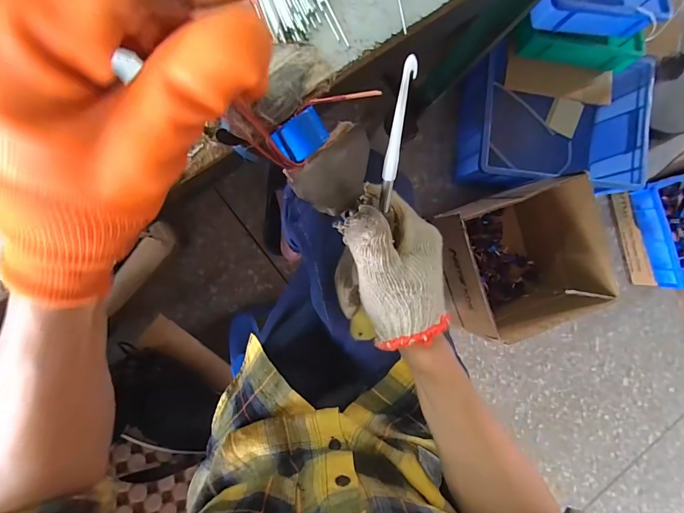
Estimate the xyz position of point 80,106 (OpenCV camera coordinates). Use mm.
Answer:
(-92, -52, 124)

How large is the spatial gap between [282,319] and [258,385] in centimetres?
8.5

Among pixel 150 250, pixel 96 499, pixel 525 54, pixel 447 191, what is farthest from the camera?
pixel 447 191

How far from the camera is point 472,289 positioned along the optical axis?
2.697ft

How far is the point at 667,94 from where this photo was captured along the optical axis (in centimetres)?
119.0

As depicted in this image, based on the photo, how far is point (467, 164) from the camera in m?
1.001

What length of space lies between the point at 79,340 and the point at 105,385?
0.076m

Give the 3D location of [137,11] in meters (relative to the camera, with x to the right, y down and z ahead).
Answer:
(-0.066, -0.079, 0.116)

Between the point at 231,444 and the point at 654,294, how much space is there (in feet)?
4.493

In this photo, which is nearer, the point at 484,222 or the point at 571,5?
the point at 571,5

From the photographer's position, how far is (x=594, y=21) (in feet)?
2.544

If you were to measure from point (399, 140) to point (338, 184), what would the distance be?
0.156ft

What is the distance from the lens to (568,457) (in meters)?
1.127

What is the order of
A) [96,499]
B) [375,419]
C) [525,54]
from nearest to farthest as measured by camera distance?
[96,499], [375,419], [525,54]

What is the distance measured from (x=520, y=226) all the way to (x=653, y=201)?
0.312m

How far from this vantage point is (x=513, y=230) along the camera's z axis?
3.535 feet

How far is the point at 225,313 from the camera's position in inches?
37.84

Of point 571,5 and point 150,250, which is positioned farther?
point 571,5

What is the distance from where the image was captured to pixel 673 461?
1.200m

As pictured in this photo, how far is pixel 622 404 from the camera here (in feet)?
3.832

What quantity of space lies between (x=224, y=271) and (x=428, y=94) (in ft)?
2.181

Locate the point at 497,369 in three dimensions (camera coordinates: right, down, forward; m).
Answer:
(0.466, 0.341, 1.088)

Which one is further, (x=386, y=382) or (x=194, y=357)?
(x=194, y=357)
